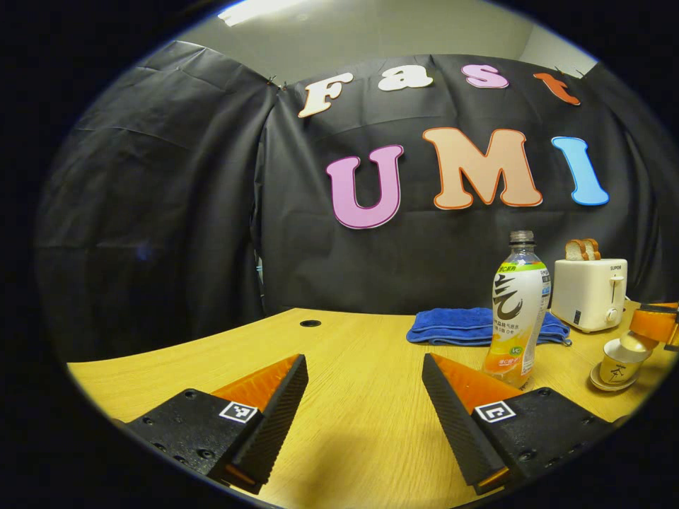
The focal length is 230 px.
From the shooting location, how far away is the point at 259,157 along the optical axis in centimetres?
88.0

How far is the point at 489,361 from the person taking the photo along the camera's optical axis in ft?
0.615

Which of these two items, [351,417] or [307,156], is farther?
[307,156]

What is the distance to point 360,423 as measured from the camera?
17.3 cm

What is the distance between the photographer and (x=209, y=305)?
2.291ft

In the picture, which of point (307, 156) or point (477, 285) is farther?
point (307, 156)

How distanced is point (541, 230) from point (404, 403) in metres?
0.681

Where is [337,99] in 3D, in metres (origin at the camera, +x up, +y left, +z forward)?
(0.820, 0.042, 0.824)

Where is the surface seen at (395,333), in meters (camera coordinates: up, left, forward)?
(-0.205, -0.124, 0.476)

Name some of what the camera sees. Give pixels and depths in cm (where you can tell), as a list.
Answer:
- teacup [622, 363]
- water bottle [517, 312]
- wooden table [367, 396]: 22.8 cm

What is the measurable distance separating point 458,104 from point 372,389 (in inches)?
38.64

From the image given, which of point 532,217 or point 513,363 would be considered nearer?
point 513,363

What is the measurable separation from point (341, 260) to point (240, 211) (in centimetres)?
45.1

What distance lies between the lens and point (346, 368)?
316 millimetres

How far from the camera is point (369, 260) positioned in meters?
0.770

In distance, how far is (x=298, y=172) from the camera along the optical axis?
86.1cm

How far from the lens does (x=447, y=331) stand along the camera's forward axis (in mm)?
391

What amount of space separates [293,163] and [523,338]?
0.960m
